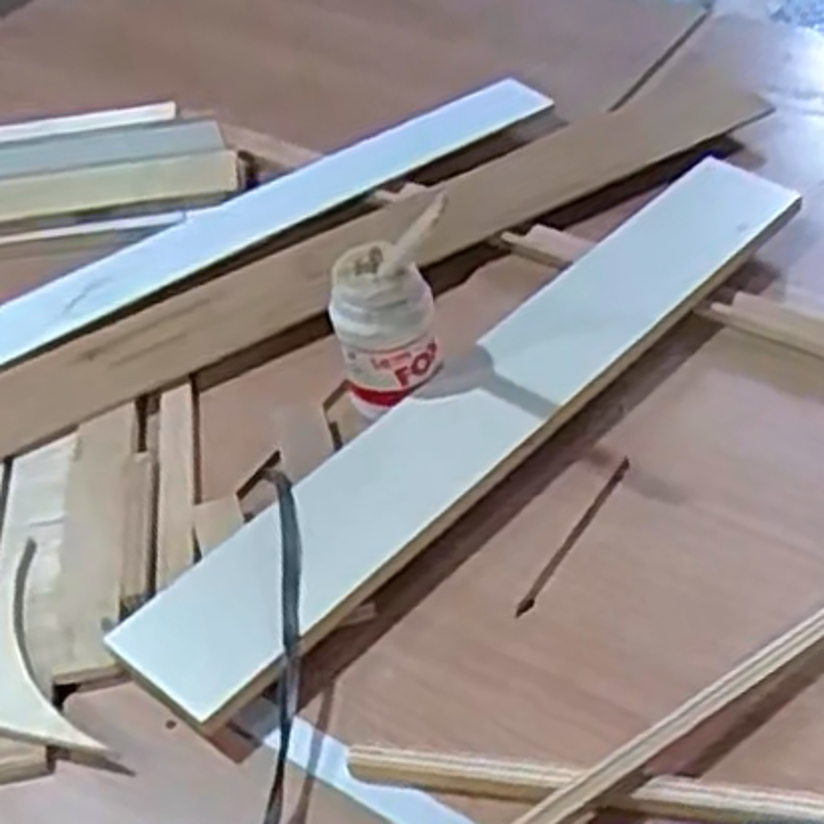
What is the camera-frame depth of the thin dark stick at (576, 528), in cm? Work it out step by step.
Opposite edges: (629, 459), (516, 618)
Physical size across the view: about 14.8 cm
Size in the image = sqrt((629 - 516)^2 + (618 - 459)^2) = 195 px
Focal length: about 1210 px
Distance from the camera = focal length * physical size / size in the image = 1210 * 14.8 / 195 = 91.8 cm
